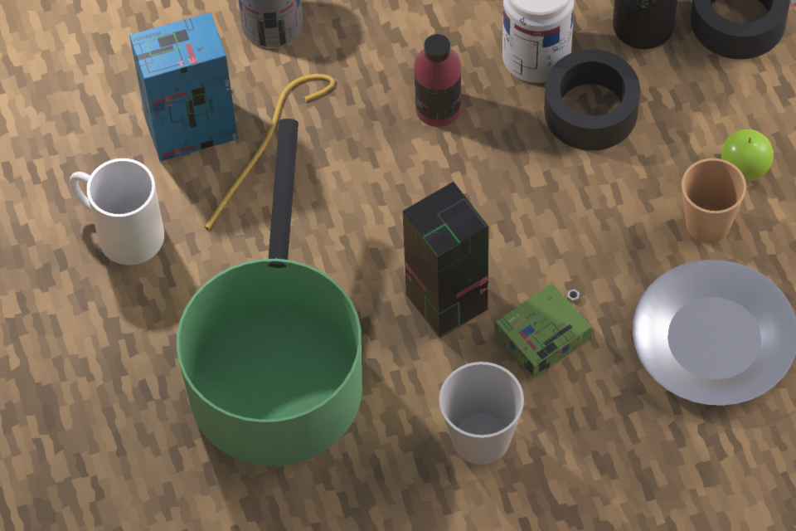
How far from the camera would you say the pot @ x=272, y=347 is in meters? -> 3.02 meters
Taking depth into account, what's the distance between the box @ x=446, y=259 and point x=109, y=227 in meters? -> 0.40 meters
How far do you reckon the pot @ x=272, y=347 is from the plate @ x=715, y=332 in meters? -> 0.50 meters
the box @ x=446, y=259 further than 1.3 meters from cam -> yep
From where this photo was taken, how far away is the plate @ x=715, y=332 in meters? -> 3.02 meters
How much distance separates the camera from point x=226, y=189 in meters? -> 3.13 meters
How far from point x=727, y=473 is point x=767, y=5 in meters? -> 0.62 meters
